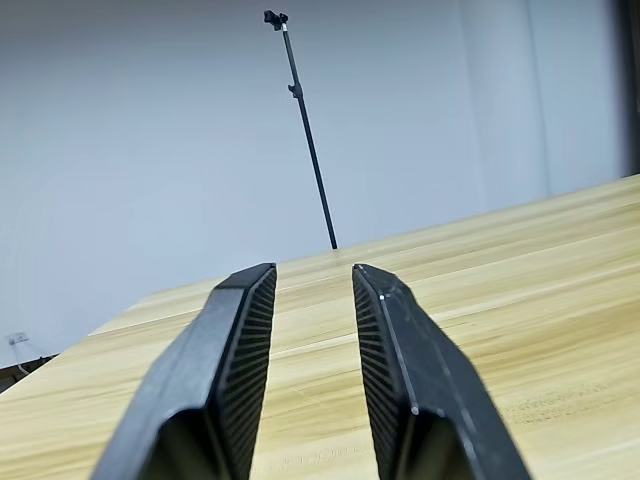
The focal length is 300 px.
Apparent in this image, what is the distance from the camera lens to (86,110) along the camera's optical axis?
1.313 m

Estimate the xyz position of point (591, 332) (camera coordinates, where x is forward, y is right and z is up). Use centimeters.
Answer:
(26.9, 24.1, -6.8)

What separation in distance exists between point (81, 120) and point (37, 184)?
35.4cm

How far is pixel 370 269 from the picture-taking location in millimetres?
87

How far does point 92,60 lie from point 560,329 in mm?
1800

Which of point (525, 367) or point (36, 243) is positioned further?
point (36, 243)

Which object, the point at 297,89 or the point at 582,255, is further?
the point at 297,89

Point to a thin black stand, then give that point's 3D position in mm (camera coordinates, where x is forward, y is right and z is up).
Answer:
(313, 152), at (929, -24, 321)

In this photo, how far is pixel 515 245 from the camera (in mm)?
530

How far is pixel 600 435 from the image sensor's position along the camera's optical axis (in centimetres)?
18.2

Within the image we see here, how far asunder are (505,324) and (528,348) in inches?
1.73

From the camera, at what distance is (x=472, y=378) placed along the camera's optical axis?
2.18 inches

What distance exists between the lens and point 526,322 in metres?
0.307

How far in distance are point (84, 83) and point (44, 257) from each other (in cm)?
80.7

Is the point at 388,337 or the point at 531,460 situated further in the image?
the point at 531,460

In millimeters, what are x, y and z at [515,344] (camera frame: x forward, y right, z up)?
(278, 178, -80)

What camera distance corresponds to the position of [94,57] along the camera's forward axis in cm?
127.5

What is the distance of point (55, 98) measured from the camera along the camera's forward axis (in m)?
1.289
